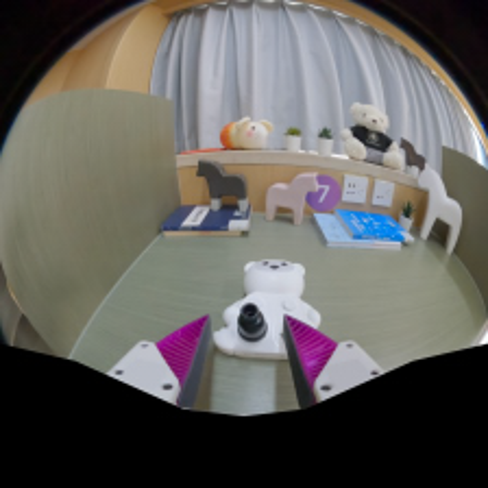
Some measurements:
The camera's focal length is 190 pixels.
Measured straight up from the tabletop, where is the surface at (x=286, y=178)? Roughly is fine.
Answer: Its height is 5 inches.
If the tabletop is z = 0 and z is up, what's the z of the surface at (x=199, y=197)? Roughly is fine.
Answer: Its height is 2 inches.
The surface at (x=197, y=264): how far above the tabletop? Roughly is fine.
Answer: Its height is 0 inches.
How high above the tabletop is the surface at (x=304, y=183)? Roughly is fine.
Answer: Its height is 5 inches.
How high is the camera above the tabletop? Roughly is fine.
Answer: The camera is at 9 inches.
